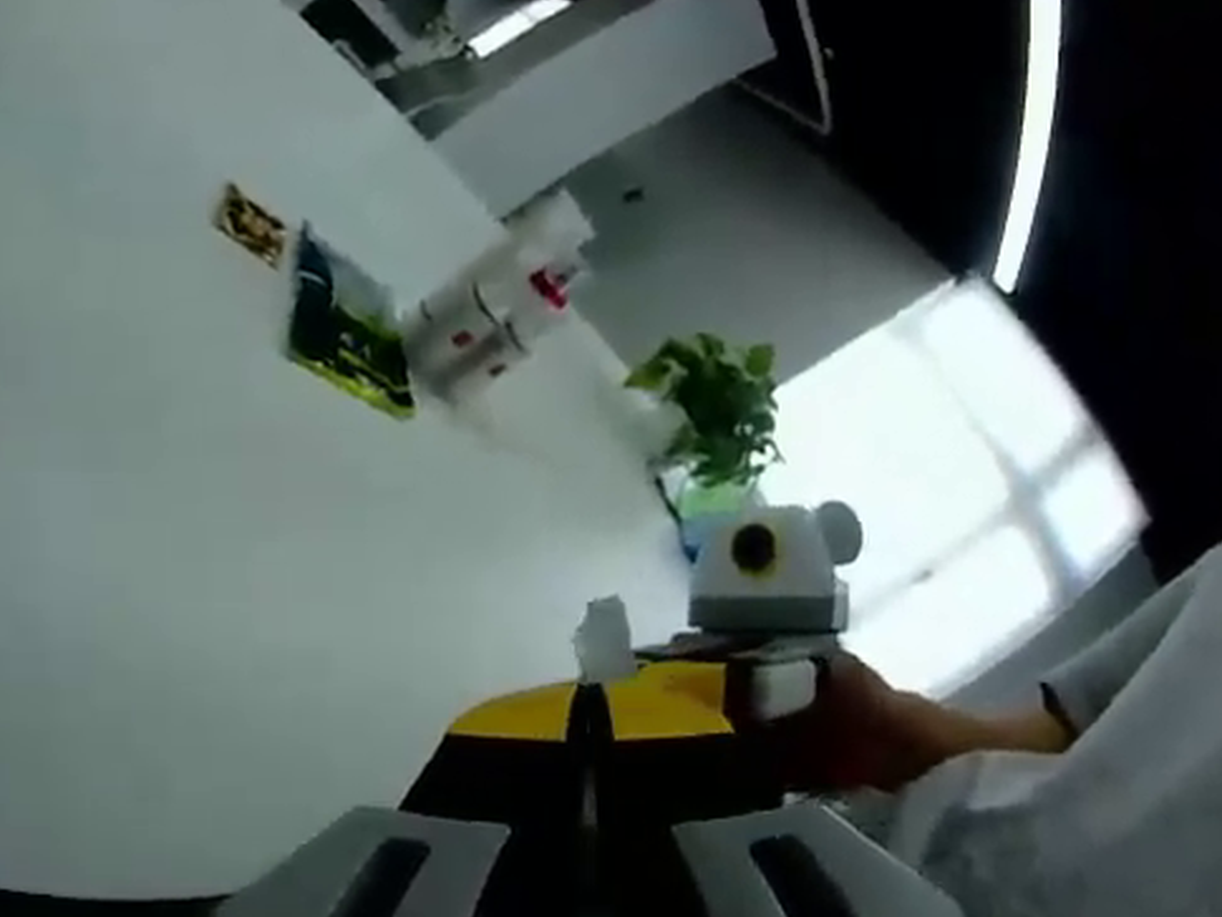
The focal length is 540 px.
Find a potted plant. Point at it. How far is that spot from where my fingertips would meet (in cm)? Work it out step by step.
Where the fingertips would meet: at (573, 647), depth ≈ 12.4 cm
Potted plant: at (716, 384), depth ≈ 112.9 cm
Ahead = object depth − fingertip depth = 112.9 − 12.4 = 100.5 cm
Right of the fingertips ≈ 29.1 cm
Down from the fingertips ≈ -17.5 cm
Distance = √(ahead² + right² + down²) = √(100.5² + 29.1² + (-17.5)²) = 106.1 cm
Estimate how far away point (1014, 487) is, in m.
1.86
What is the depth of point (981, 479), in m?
1.95
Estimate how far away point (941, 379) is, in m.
2.18
